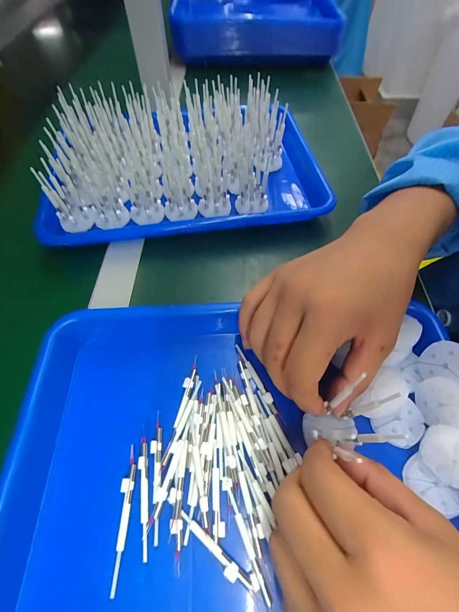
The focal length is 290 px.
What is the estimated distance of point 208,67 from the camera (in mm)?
576

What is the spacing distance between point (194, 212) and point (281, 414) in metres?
0.239

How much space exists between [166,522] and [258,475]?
0.218 ft

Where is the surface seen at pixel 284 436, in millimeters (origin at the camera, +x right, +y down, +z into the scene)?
(41, 97, 220)

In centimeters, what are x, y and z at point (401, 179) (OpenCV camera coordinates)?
(15.0, -11.1, 25.7)

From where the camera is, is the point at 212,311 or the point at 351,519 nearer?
the point at 351,519

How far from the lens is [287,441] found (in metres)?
0.218

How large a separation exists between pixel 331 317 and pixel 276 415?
0.316ft

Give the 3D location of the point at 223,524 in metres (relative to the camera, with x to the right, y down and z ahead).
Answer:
(-0.004, 0.144, 0.193)

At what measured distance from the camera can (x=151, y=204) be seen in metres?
0.341

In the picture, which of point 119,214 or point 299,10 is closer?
point 119,214

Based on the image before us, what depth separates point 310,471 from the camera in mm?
158

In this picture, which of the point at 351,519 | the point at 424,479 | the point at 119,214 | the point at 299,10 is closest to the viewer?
the point at 351,519

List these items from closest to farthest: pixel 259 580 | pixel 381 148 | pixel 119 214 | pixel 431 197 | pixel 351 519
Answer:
pixel 351 519 → pixel 259 580 → pixel 431 197 → pixel 119 214 → pixel 381 148

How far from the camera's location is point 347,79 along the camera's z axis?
41.14 inches

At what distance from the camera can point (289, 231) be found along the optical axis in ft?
1.146

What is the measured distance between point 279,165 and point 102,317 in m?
0.300

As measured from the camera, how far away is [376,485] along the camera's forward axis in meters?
0.171

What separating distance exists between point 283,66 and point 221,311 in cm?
62.0

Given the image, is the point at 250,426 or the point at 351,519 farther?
the point at 250,426

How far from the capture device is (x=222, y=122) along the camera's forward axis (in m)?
0.391

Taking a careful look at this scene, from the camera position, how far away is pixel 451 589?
115 millimetres

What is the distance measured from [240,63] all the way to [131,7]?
0.302 meters
